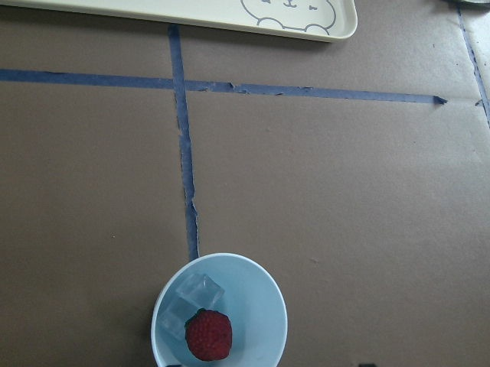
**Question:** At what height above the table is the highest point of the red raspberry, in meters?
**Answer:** It reaches 0.034 metres.

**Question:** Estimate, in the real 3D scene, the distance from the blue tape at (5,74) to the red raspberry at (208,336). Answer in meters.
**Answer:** Close to 0.242 metres.

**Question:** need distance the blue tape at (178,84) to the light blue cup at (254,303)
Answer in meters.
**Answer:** Roughly 0.195 metres.

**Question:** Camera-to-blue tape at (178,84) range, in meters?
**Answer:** Looks like 0.313 metres.

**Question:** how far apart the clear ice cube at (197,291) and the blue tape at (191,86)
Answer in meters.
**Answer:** Close to 0.176 metres.

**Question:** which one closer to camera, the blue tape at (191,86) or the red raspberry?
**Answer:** Looks like the red raspberry.

